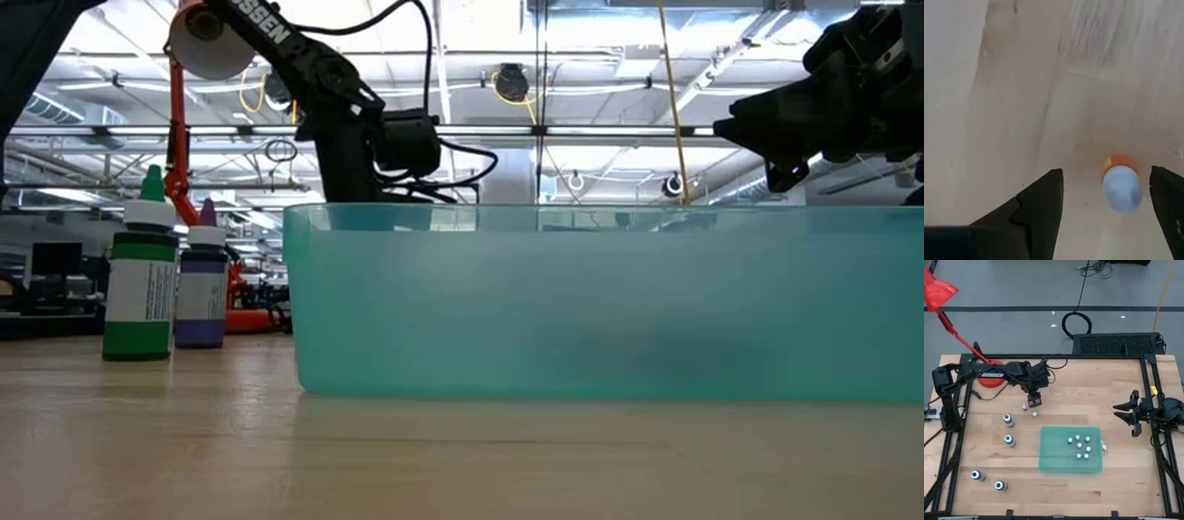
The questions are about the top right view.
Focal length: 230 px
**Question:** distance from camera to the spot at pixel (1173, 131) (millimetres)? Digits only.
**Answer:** 122

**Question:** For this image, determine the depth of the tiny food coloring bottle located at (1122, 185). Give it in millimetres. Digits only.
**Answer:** 90

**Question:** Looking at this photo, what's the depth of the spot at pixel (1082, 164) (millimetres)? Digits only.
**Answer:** 135

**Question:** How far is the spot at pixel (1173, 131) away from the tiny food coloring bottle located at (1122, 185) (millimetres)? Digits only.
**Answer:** 54

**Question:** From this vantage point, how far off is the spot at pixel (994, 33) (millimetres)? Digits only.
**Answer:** 138

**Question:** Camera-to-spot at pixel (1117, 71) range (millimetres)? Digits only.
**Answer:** 125

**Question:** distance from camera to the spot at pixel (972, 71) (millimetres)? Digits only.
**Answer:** 144

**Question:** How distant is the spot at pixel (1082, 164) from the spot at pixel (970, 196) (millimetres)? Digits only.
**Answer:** 74

